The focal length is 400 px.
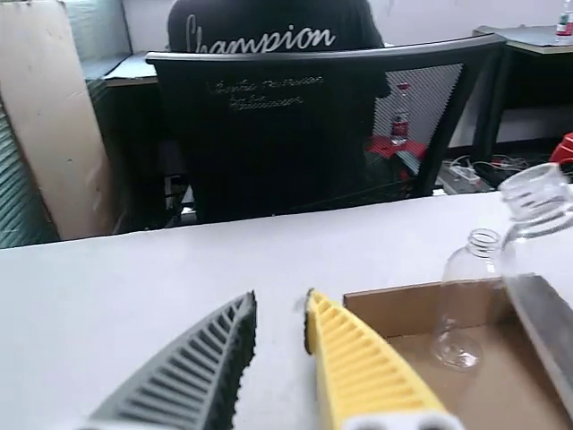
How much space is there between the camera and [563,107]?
7.496 feet

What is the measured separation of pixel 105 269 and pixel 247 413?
27.1 cm

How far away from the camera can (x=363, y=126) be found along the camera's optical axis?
0.674 metres

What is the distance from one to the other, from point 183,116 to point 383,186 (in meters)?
0.385

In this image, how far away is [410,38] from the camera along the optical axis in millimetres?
2131

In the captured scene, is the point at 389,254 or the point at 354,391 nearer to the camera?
the point at 354,391

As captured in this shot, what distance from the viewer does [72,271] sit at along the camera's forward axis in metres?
0.479

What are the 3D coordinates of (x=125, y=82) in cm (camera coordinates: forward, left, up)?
(175.1, 69.7, 57.5)

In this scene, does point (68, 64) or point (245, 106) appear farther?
point (68, 64)

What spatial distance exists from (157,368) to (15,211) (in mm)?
1213

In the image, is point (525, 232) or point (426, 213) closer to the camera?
point (525, 232)

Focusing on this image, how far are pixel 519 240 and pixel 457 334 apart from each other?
0.233 meters

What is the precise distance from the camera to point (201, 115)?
62.8 centimetres

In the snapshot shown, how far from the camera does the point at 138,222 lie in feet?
6.510

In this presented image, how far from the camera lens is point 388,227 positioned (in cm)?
51.0

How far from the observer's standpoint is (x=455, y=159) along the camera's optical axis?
7.886 feet

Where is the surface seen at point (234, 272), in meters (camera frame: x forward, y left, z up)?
(0.452, 0.060, -0.063)
